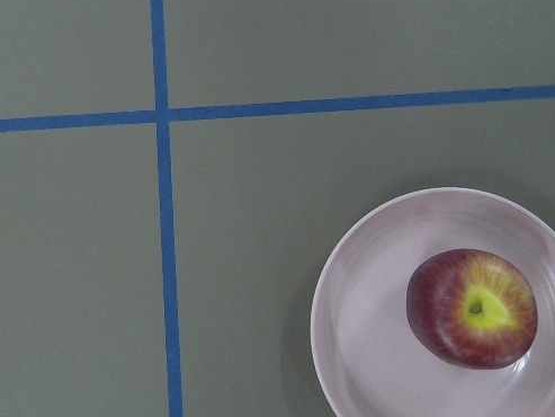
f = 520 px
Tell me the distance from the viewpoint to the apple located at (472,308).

32.7 cm

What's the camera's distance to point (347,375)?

38.5 cm

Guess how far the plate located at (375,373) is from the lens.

38.8 cm

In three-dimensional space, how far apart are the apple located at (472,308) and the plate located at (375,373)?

9.7 cm

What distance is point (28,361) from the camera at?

38.3 cm

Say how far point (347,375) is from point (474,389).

9.4 cm

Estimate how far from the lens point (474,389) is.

39.1 cm

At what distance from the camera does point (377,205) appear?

40.4 cm

